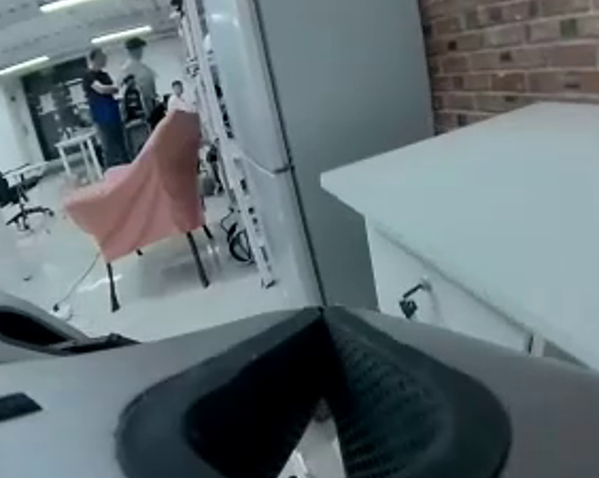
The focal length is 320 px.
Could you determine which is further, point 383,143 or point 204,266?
point 204,266

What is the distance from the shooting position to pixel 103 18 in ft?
10.372

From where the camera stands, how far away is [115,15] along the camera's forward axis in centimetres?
319.3

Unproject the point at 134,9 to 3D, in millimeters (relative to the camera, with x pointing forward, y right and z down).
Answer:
(3208, -2231, -2802)

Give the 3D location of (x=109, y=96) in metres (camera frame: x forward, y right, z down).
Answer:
(3.196, -2.254, -1.522)

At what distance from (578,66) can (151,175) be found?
1.578 m

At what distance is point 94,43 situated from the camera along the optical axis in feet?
10.819

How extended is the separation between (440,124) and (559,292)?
3.125 ft

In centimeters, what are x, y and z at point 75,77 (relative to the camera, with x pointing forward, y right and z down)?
(362.1, -320.4, -204.0)

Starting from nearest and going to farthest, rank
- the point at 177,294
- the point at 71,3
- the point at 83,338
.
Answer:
the point at 83,338
the point at 177,294
the point at 71,3

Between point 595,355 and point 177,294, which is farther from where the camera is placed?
point 177,294

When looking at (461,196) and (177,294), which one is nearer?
(461,196)

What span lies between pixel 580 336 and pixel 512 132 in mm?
454

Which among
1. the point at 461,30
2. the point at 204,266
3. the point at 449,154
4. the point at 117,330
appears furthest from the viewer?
the point at 204,266

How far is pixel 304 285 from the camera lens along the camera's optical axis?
971 mm

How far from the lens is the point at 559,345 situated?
0.517 ft

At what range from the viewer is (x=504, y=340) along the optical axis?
0.972 ft

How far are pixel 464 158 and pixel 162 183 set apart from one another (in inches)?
52.91

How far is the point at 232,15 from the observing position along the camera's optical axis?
64.2cm

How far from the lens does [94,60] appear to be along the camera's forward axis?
3.096 metres

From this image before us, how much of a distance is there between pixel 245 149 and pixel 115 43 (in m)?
3.872

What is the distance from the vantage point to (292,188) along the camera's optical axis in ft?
2.686

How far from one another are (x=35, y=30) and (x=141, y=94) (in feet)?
7.235
